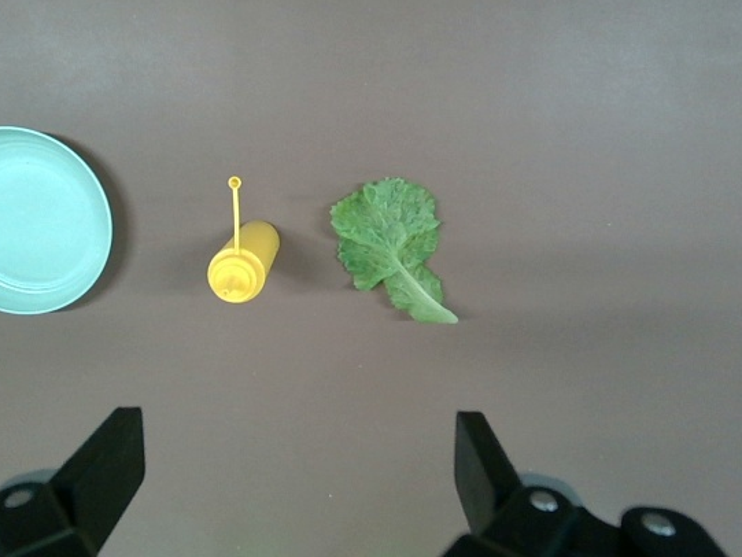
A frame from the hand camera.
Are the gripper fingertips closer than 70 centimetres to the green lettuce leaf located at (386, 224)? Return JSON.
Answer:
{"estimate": true}
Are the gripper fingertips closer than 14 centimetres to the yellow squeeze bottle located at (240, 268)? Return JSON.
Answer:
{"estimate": false}
